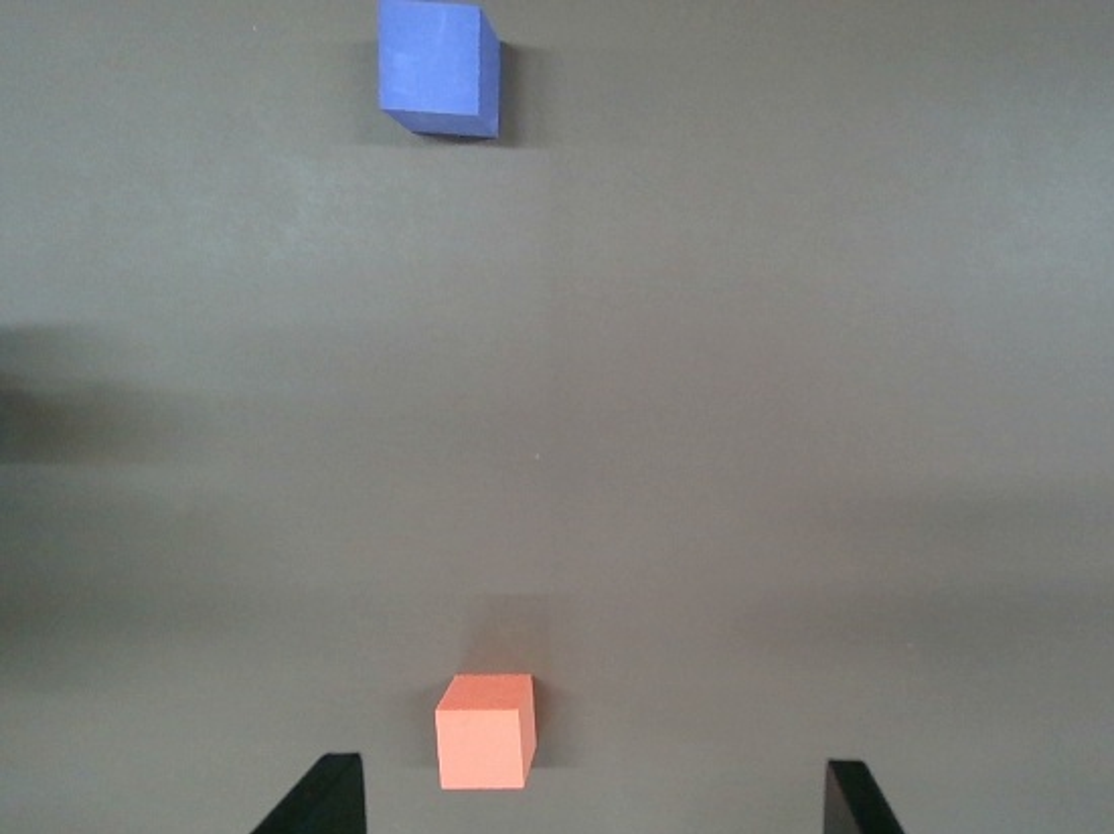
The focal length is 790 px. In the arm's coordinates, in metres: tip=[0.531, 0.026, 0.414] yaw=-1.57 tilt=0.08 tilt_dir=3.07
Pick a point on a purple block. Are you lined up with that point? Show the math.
Purple block: pixel (440, 67)
Going straight down, the gripper lands at: (635, 460)
Gap right in the image ~ -0.110 m
Gap up in the image ~ 0.246 m
Image right, in the arm's axes = (cos(yaw), sin(yaw)) = (cos(-1.57), sin(-1.57)) = (0.001, -1.000)
Image up, in the arm's axes = (-sin(yaw), cos(yaw)) = (1.000, 0.001)
Move = gap right * image right + gap up * image up = -0.110 * (0.001, -1.000) + 0.246 * (1.000, 0.001) = (0.246, 0.110) m
Target = tip + move = (0.531, 0.026) + (0.246, 0.110) = (0.777, 0.136) m
Distance to move = sqrt(0.246**2 + 0.110**2) = 0.269 m
Lined up (within 0.02 m)? 0.269 >= 0.02, so no
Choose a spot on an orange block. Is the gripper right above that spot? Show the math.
Orange block: pixel (489, 731)
Going straight down, the gripper lands at: (635, 460)
Gap right in the image ~ -0.106 m
Gap up in the image ~ -0.185 m
Image right, in the arm's axes = (cos(yaw), sin(yaw)) = (cos(-1.57), sin(-1.57)) = (0.001, -1.000)
Image up, in the arm's axes = (-sin(yaw), cos(yaw)) = (1.000, 0.001)
Move = gap right * image right + gap up * image up = -0.106 * (0.001, -1.000) + (-0.185) * (1.000, 0.001) = (-0.185, 0.106) m
Target = tip + move = (0.531, 0.026) + (-0.185, 0.106) = (0.346, 0.132) m
Distance to move = sqrt((-0.185)**2 + 0.106**2) = 0.213 m
Lined up (within 0.02 m)? 0.213 >= 0.02, so no
